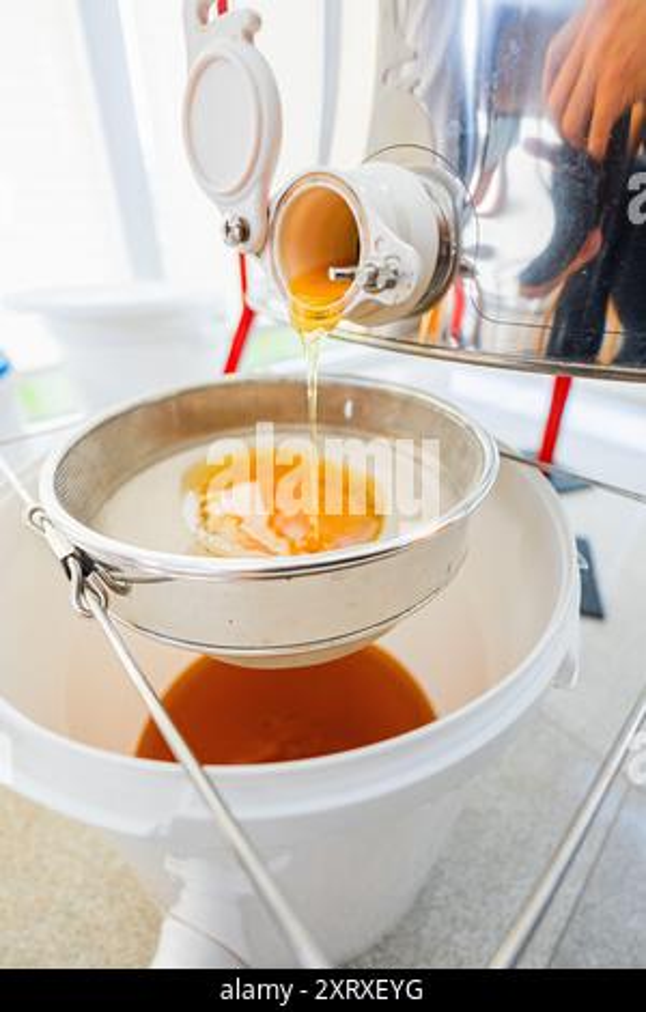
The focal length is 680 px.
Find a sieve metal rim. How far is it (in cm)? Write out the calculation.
Position in the image: (257, 569)
Opposite edges: (54, 522), (498, 470)
Size in pixels = √((498 − 54)² + (522 − 470)²) = 447 px
True size ≈ 23.1 cm
Depth = focal length × true size ÷ size in pixels = 680 × 23.1 ÷ 447 = 35.1 cm
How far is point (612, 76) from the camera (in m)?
0.356
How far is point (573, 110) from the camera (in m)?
0.370
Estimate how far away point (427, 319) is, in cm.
45.2
